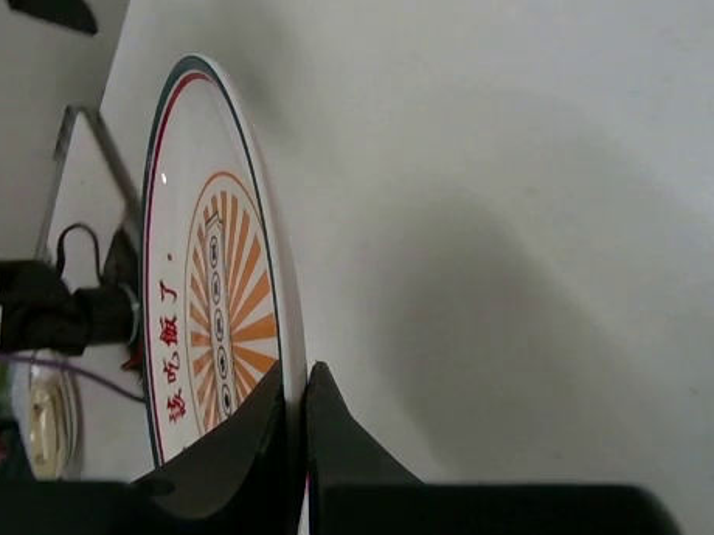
What distance separates point (270, 427) from the camera? (in mm) Number only.
Answer:
98
Depth reading at point (384, 425)? (in mm) Number only.
Answer:
382
Say the depth of point (713, 152). (in mm) Number only.
Answer:
248
quick q: point (511, 290) under 100 millimeters from the cam?
Answer:
No
Can you tell me which is farther away, point (273, 405) or point (0, 248)?
Answer:
point (0, 248)
Taking depth into account, what's the distance between point (713, 152) and point (273, 405)? (in mm) Number only.
Answer:
220
